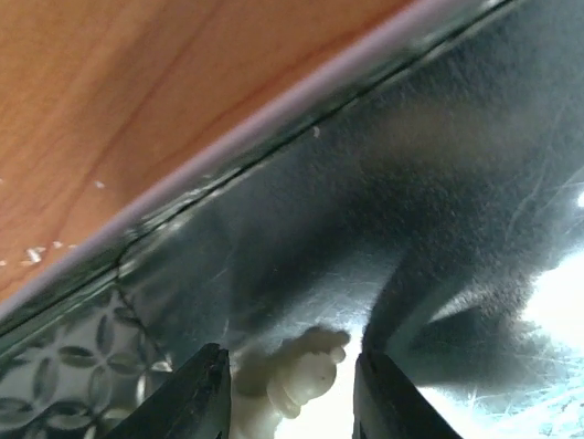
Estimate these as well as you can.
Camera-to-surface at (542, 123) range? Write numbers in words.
seventy-three millimetres
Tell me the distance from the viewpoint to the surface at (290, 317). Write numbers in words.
one hundred millimetres
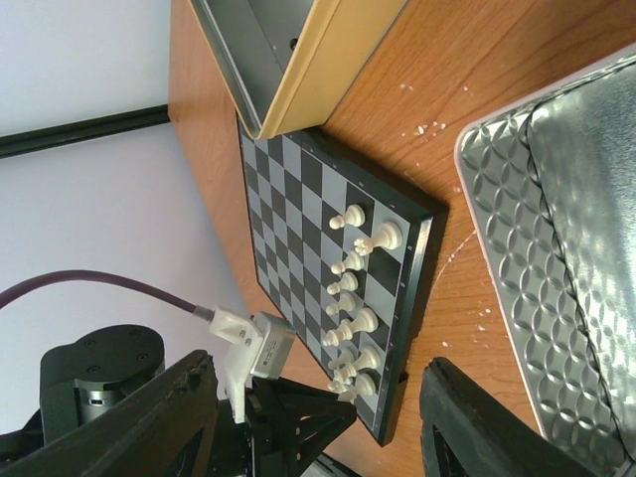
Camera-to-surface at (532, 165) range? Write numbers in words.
one hundred sixty-six millimetres
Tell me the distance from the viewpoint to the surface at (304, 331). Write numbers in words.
four hundred sixty-five millimetres
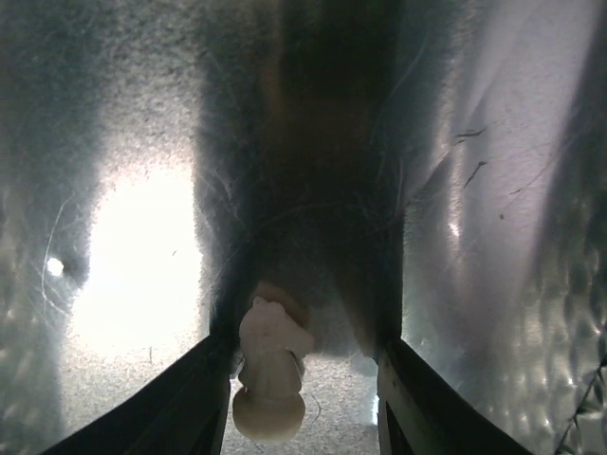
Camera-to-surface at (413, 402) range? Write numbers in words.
sixty-five millimetres
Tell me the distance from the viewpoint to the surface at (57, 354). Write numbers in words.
ninety-seven millimetres
